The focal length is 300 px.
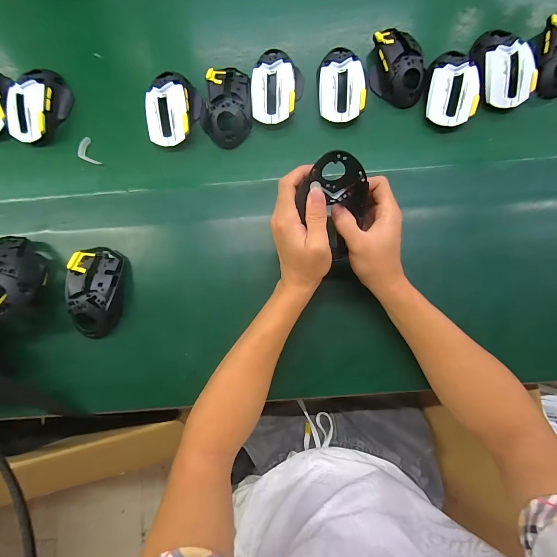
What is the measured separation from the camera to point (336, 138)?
44.5cm

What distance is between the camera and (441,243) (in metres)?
0.411

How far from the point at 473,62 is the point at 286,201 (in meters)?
0.349

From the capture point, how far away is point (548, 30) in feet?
1.381

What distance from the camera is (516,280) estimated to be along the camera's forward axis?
403mm

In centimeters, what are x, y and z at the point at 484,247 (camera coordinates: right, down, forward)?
(28.7, -4.3, 41.4)

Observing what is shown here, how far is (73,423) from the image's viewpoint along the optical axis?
605mm

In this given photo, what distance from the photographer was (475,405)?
1.085 ft

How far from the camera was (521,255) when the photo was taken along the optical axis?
415 mm

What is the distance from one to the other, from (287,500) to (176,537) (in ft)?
0.601

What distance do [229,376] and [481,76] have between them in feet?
1.695

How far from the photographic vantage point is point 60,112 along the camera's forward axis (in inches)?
17.32

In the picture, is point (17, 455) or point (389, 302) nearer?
point (389, 302)

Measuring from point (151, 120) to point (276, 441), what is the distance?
20.19 inches

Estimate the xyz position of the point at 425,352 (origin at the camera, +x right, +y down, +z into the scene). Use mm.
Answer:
(172, 87, 349)

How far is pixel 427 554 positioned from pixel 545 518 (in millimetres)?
142

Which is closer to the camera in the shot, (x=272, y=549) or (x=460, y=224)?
(x=272, y=549)

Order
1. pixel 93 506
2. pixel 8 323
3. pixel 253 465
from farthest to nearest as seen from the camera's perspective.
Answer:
pixel 93 506, pixel 253 465, pixel 8 323

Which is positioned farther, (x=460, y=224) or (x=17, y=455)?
(x=17, y=455)

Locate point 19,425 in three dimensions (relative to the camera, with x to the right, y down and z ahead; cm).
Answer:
(-47.9, 27.2, 55.2)

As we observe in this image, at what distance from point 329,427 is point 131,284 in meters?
0.377

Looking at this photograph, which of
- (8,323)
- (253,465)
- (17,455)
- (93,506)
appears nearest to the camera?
(8,323)

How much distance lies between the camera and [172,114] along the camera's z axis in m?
0.412
